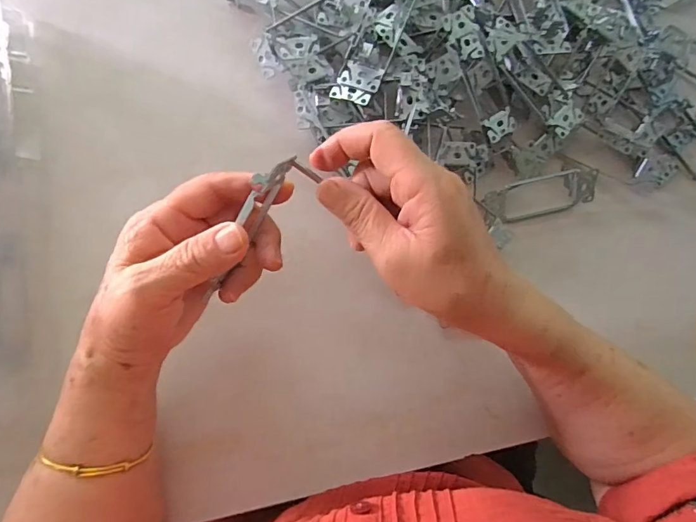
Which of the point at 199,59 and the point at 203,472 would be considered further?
the point at 199,59

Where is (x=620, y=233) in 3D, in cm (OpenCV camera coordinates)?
(25.5, -2.6, 40.3)

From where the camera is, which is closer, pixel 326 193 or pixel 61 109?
pixel 326 193

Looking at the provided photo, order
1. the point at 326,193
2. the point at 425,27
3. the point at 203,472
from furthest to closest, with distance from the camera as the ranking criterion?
1. the point at 425,27
2. the point at 203,472
3. the point at 326,193

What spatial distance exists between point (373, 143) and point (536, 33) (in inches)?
9.19

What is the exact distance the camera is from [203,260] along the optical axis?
0.25 meters

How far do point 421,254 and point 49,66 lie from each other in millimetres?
362

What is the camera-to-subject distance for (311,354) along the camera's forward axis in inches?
14.78

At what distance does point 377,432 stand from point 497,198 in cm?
22.1

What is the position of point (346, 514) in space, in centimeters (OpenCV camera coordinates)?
(0.0, 15.2, 26.7)

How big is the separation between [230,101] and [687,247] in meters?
0.44

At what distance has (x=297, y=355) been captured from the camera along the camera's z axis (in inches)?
14.75

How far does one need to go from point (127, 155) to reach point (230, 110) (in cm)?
9.3

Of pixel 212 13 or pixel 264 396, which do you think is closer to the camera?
pixel 264 396

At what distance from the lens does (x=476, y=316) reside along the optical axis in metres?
0.25

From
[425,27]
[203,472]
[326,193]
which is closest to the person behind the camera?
[326,193]

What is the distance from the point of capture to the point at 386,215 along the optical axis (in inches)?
10.24

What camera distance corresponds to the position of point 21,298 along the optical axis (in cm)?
35.2

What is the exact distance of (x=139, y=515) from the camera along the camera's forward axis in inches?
12.50

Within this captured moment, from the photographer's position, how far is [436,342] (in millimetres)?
379

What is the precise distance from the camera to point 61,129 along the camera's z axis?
38.6 cm

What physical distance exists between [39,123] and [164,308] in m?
0.23

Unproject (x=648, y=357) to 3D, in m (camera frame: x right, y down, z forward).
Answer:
(0.270, 0.087, 0.386)
